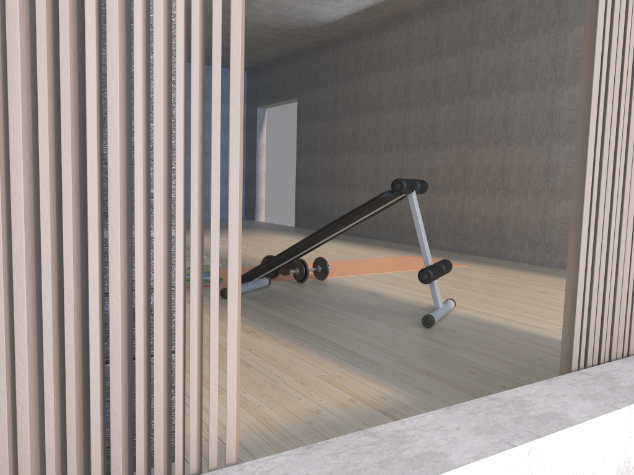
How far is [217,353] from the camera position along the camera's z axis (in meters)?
0.86

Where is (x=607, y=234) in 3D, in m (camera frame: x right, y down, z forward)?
(0.75, -0.01, 1.42)

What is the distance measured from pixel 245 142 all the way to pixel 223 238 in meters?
3.98

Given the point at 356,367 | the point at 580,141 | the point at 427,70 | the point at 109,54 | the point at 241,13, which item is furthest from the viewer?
the point at 427,70

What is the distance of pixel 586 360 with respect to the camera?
4.72 ft

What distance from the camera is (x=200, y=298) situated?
2.82 ft

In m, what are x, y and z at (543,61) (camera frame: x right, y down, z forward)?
(2.08, -1.62, 5.04)

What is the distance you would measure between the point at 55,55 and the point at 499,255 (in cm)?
529

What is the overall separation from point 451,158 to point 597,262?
478cm

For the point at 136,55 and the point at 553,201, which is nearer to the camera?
the point at 136,55

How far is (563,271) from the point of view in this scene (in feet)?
15.8

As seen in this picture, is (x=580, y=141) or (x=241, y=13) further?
(x=580, y=141)

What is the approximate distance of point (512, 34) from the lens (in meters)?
5.32

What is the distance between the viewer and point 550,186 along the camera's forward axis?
503 cm

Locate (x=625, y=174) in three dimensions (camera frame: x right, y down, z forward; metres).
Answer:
(0.82, -0.17, 1.45)

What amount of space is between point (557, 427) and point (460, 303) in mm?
2379

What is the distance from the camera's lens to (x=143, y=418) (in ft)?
2.63

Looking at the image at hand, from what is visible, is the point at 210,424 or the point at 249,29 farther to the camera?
the point at 249,29

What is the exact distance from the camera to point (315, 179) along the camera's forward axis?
27.4 ft

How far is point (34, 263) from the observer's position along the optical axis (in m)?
0.72

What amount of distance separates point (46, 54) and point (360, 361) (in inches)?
69.4

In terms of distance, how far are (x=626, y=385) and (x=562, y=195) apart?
13.1ft

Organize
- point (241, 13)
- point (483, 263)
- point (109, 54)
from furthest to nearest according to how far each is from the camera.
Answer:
point (483, 263)
point (241, 13)
point (109, 54)
